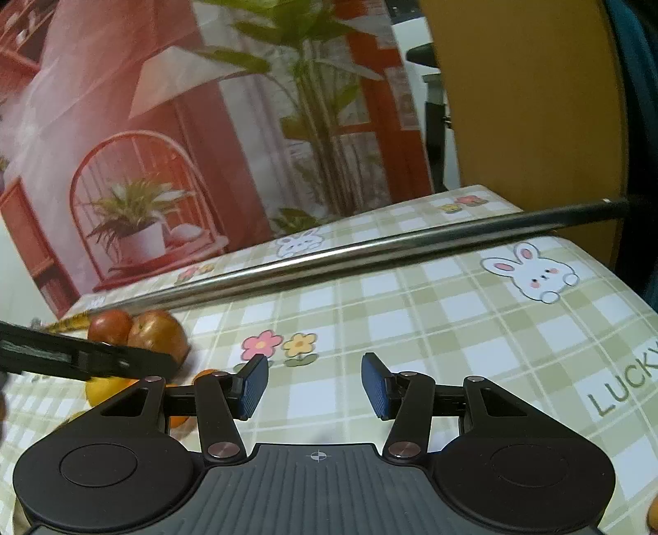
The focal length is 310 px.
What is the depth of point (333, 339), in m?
0.268
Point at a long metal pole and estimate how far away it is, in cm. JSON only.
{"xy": [451, 238], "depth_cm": 31.5}
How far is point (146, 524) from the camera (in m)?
0.034
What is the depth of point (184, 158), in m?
0.618
